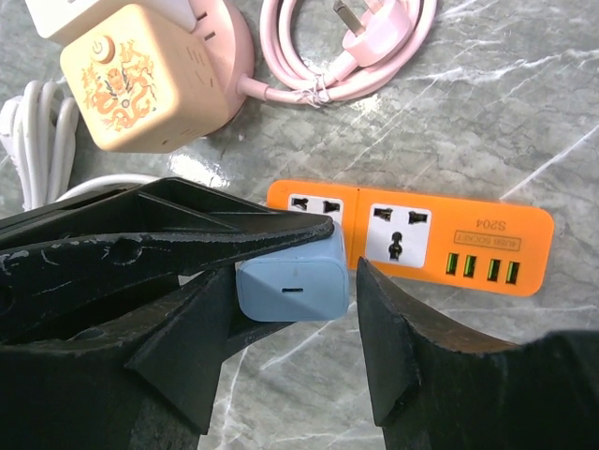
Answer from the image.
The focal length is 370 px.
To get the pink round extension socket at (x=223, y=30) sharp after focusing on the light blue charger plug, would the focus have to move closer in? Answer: no
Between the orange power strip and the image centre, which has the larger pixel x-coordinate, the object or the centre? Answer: the object
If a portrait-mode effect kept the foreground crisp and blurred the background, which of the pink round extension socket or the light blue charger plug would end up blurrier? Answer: the pink round extension socket
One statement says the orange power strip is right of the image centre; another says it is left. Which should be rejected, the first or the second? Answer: the second
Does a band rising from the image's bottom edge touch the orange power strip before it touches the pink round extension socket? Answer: yes
